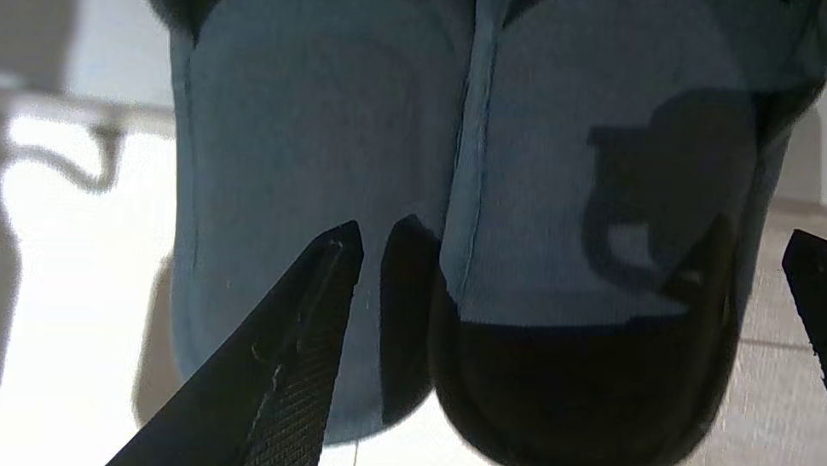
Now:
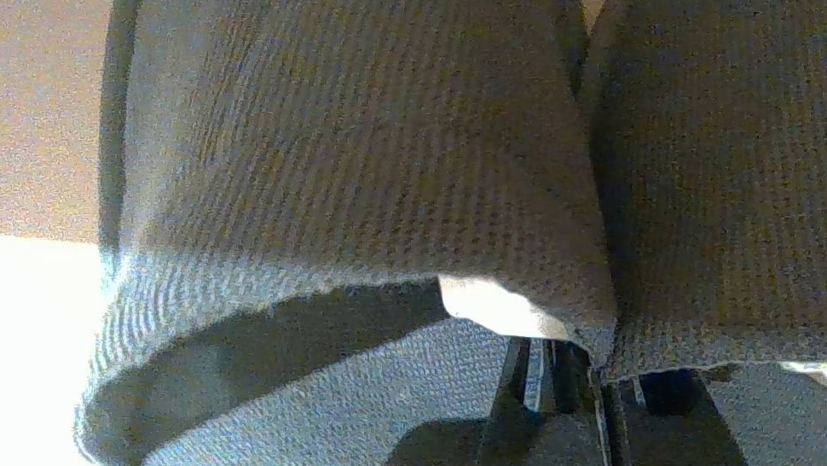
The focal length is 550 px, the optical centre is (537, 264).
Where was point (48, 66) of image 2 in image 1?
out of view
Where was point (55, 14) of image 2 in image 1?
out of view
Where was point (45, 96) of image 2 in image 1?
out of view
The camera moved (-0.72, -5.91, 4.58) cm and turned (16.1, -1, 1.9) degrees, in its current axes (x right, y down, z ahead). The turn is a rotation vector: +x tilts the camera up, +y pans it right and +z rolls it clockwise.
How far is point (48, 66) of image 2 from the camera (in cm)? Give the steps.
In image 1: out of view, so can't triangulate
Depth ≈ 13.4 cm
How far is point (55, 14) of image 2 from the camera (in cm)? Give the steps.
In image 1: out of view, so can't triangulate
Depth ≈ 13.6 cm
